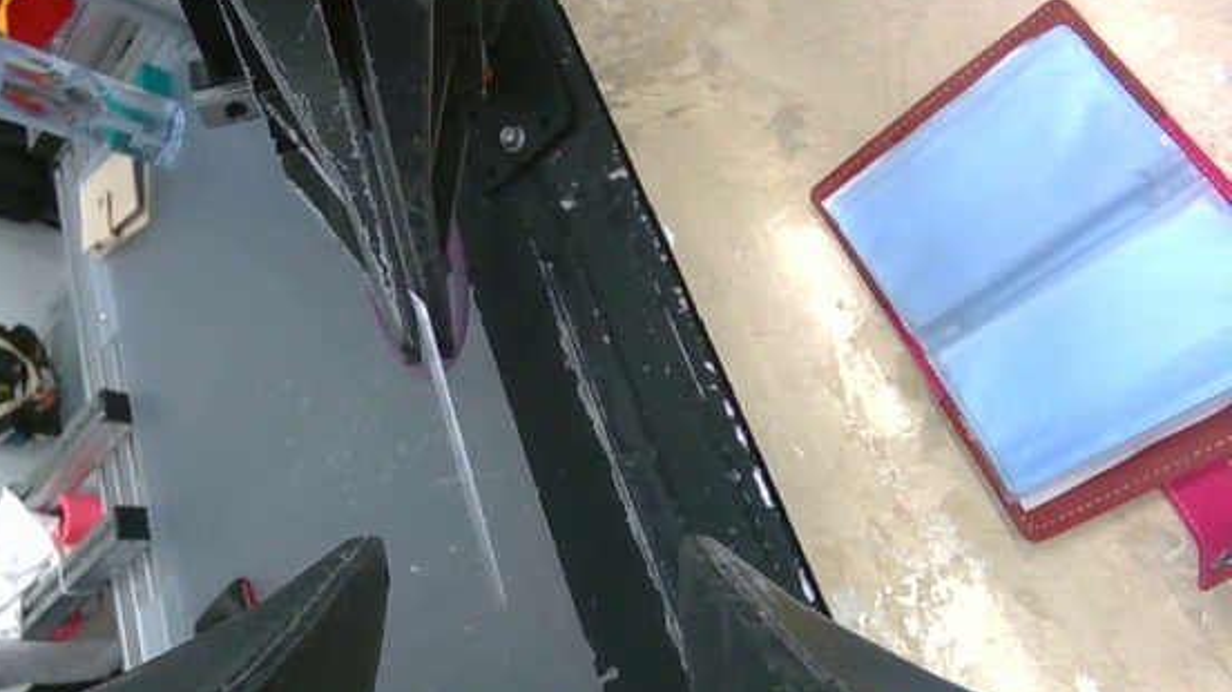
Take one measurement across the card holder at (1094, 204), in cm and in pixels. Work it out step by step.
Real size ≈ 16.0 cm
Edges: (949, 78), (1195, 471)
Size in pixels = √((1195 - 949)² + (471 - 78)²) = 464 px
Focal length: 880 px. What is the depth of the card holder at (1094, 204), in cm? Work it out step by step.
Distance = focal length × real size / size in pixels = 880 × 16.0 / 464 = 30.3 cm
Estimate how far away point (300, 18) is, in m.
0.18
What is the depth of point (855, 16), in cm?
34.7
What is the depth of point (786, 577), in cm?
34.9
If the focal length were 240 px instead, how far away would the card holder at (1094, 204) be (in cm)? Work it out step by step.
Distance = focal length × real size / size in pixels = 240 × 16.0 / 464 = 8.3 cm
